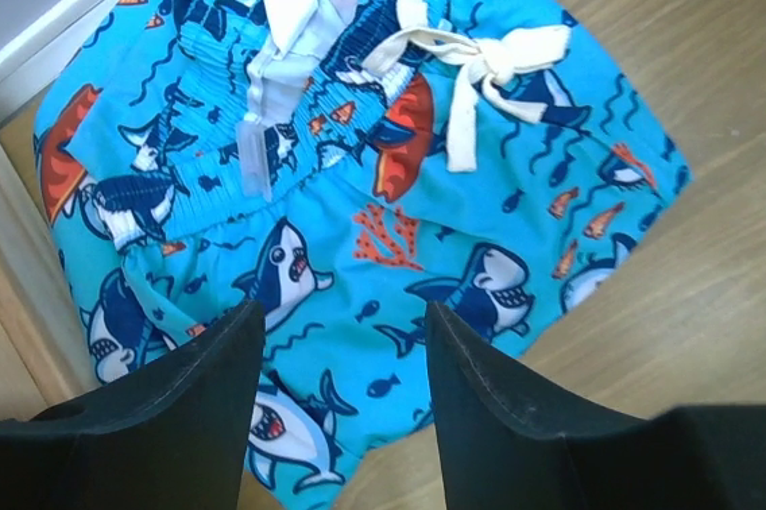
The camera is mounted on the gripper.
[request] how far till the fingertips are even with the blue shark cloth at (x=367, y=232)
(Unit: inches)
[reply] 3.6
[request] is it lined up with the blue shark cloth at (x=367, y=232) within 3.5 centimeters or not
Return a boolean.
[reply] false
